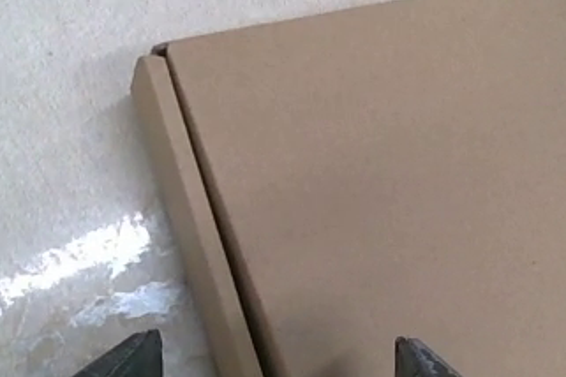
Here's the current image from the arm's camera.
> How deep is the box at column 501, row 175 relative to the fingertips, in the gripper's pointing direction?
62 mm
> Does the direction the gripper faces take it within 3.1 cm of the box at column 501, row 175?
No
